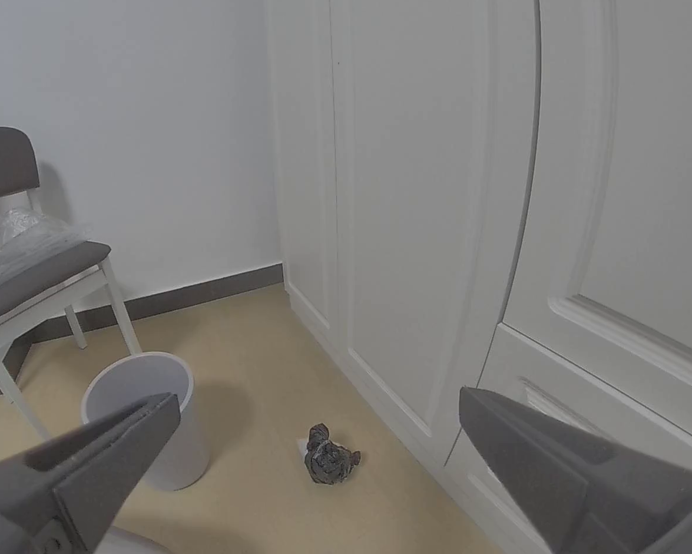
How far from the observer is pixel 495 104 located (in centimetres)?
28.2

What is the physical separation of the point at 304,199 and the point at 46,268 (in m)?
0.647

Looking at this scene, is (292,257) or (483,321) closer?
(483,321)

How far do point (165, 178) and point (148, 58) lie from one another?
0.419 metres

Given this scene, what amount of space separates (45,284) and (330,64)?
0.730m

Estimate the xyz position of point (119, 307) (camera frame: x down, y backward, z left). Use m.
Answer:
(0.094, -0.667, 0.582)

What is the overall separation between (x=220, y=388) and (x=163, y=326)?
42.0 cm

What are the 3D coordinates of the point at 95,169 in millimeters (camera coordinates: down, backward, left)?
(-340, -766, 828)

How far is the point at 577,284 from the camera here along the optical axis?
0.266m

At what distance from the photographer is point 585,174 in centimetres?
22.9

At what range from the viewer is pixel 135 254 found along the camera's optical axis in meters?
0.957

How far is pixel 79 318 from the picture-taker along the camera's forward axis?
2.977ft

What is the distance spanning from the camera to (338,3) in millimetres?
421

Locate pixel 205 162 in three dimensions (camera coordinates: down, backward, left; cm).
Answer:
(-40.2, -96.7, 50.0)

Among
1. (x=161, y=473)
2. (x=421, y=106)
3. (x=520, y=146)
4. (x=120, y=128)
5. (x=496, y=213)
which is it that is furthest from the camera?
(x=120, y=128)

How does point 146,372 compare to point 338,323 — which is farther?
point 338,323

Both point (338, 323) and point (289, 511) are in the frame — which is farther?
point (338, 323)

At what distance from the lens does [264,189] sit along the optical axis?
1133mm

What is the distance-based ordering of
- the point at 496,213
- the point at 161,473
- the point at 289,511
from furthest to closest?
the point at 289,511 → the point at 161,473 → the point at 496,213

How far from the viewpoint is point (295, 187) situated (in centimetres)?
80.4

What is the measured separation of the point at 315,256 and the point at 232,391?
1.474ft

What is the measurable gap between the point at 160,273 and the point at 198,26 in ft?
2.995

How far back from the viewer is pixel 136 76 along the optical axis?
71.4cm
